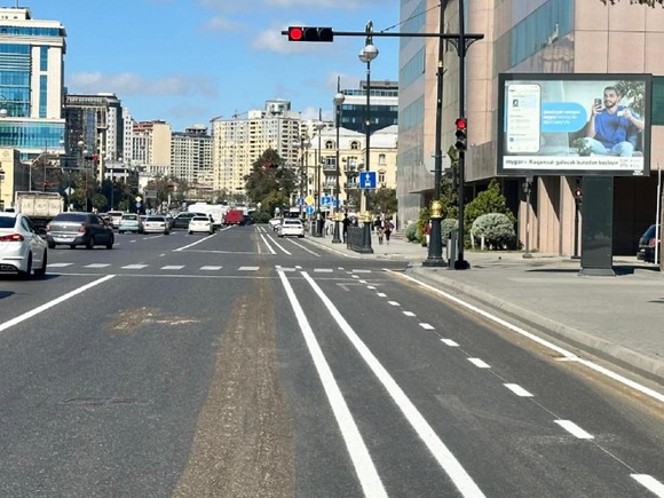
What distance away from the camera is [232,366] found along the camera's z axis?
13.3 meters

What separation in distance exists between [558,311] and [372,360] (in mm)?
7189

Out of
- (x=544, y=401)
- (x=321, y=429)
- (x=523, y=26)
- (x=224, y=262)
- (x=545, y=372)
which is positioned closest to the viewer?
(x=321, y=429)

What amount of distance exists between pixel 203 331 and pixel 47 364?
13.3 feet

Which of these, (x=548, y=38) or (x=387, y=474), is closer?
(x=387, y=474)

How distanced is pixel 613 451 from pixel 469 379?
3862mm

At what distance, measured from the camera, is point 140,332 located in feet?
55.4

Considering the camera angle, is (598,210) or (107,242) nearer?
(598,210)

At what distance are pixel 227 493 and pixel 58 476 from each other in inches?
46.2

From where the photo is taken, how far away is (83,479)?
774cm

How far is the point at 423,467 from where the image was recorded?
8.18 m

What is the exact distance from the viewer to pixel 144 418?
10027 millimetres

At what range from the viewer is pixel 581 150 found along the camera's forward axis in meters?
33.9

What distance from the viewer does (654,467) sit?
834 centimetres

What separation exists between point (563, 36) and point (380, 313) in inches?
1252

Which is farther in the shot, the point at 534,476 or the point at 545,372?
the point at 545,372

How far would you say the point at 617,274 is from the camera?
34.4 m

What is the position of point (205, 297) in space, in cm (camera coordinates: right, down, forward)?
(-243, 92, 2386)

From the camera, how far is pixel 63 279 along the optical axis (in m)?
28.5

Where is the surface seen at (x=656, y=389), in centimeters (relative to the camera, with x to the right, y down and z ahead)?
(327, 142, 1235)

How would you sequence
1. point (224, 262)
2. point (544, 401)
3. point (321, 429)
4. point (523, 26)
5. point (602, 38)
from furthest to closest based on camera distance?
point (523, 26) → point (602, 38) → point (224, 262) → point (544, 401) → point (321, 429)

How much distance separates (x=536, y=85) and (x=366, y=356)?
21053mm

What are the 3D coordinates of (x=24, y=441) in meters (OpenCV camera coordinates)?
(-2.20, 1.38, 8.97)
